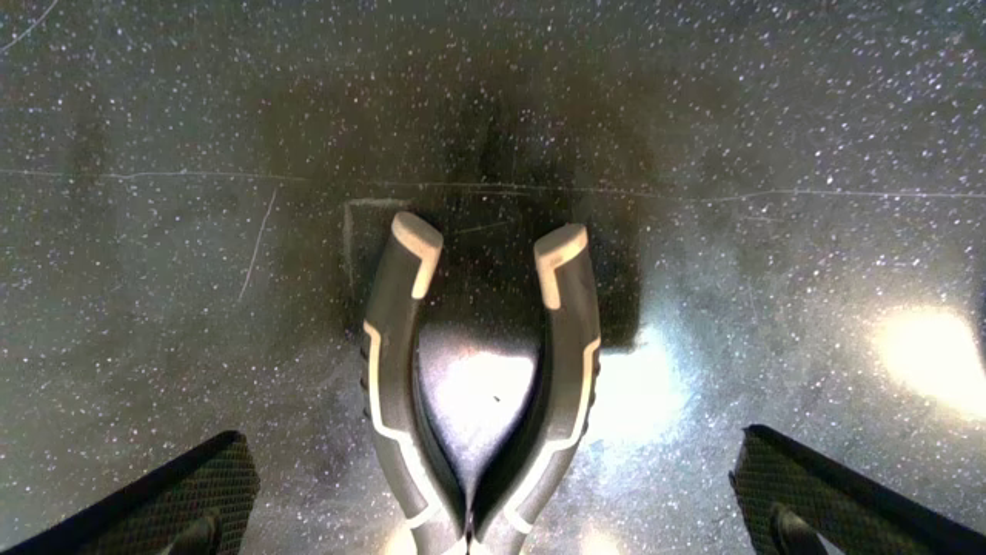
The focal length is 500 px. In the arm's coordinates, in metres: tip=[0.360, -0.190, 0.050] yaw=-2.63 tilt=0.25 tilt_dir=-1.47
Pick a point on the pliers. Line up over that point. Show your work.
Pliers: pixel (487, 529)
Going straight down, the gripper lands at: (478, 381)
Offset right in the picture: about 0.002 m
Offset up in the picture: about -0.035 m
Picture right, in the arm's axes = (cos(yaw), sin(yaw)) = (cos(-2.63), sin(-2.63)) = (-0.872, -0.490)
Picture up, in the arm's axes = (-sin(yaw), cos(yaw)) = (0.490, -0.872)
Move = offset right * picture right + offset up * picture up = 0.002 * (-0.872, -0.490) + (-0.035) * (0.490, -0.872) = (-0.019, 0.030) m
New position = tip + move = (0.360, -0.190) + (-0.019, 0.030) = (0.341, -0.160) m
Distance to move = sqrt((-0.019)^2 + 0.030^2) = 0.036 m
Lined up before moving (within 0.02 m)? 0.036 >= 0.02, so no
